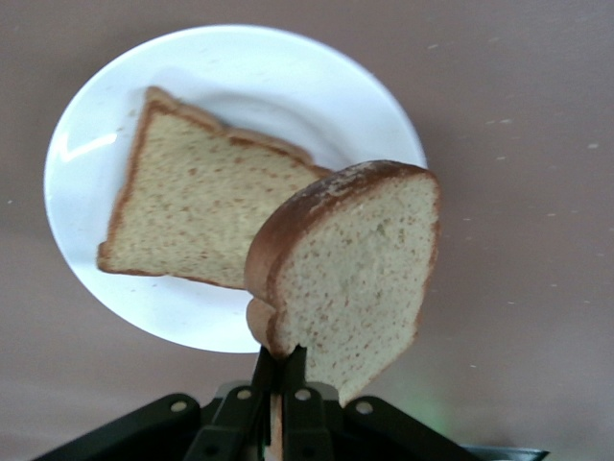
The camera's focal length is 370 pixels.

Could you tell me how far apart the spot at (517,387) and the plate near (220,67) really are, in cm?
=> Approximately 45.5 cm.
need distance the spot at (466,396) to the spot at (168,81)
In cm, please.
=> Around 43.5 cm, point to point.
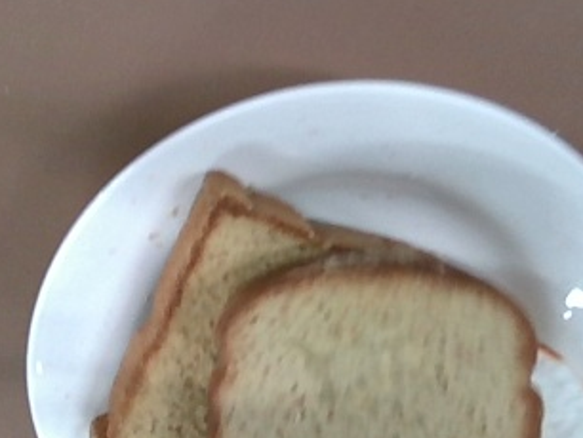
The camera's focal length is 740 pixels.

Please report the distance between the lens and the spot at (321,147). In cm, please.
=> Estimated at 23.5 cm.
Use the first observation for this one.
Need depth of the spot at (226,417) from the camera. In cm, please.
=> 10.6 cm or so.
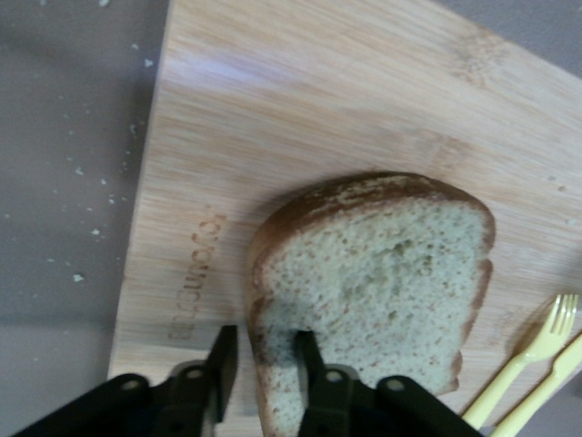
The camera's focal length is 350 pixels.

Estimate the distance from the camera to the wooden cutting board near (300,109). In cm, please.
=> The camera is 11.7 cm from the wooden cutting board near (300,109).
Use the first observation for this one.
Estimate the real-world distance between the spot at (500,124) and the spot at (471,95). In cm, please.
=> I get 3.1 cm.
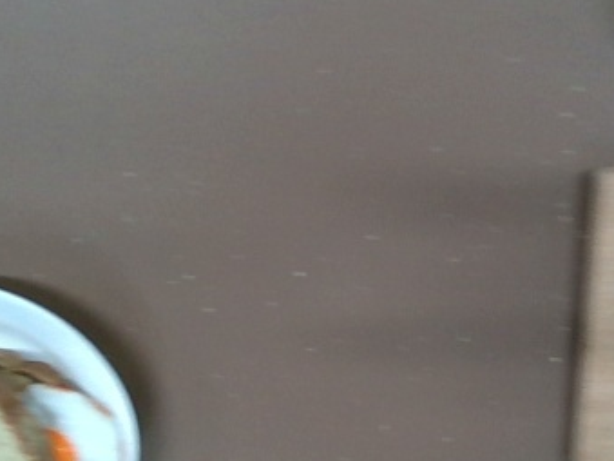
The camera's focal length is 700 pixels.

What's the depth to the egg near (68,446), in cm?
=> 47.7 cm.
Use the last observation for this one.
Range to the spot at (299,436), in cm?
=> I'd estimate 51.1 cm.
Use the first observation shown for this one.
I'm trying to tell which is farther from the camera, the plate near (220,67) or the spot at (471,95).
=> The spot at (471,95) is the farther one.
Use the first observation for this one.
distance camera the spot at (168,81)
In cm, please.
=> Roughly 18.3 cm.
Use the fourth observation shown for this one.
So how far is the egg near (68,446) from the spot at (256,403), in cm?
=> That's roughly 13.0 cm.
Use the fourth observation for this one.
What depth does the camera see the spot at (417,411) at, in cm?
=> About 50.2 cm from the camera.
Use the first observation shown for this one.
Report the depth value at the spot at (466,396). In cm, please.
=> Estimated at 42.2 cm.
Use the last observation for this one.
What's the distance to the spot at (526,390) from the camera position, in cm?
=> I'd estimate 49.5 cm.
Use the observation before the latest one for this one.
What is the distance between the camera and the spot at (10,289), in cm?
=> Somewhere near 14.1 cm.
